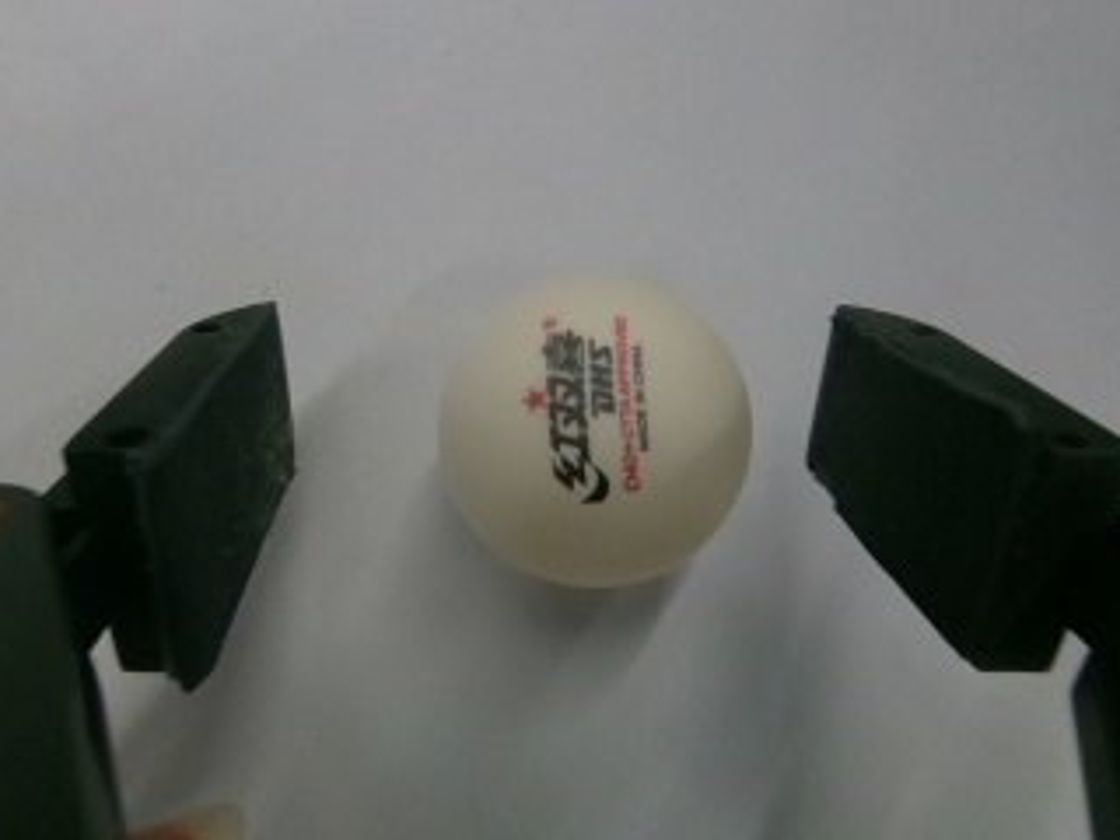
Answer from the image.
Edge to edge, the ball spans 3.7 cm.
